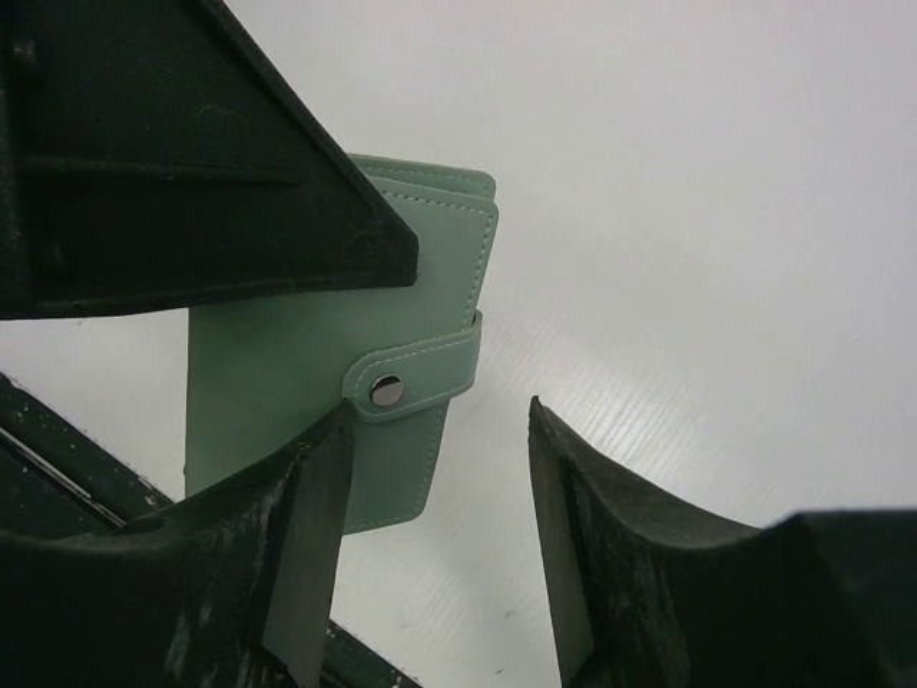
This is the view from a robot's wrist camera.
How far forward until the jaws are level with the card holder located at (272, 361)?
6 mm.
Could you work out how far sideways the hand has to go to line up with the card holder located at (272, 361)?
[1] left: 41 mm [2] right: 41 mm
1
